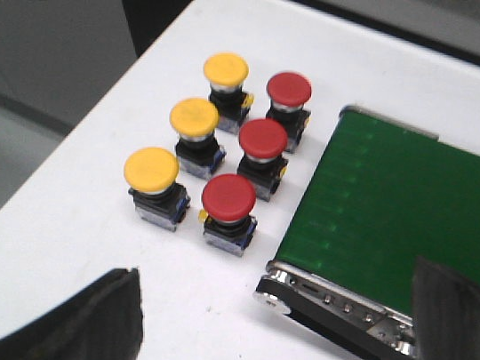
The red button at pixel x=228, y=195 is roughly 3.7 cm across.
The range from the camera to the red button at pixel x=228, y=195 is 30.8 cm.
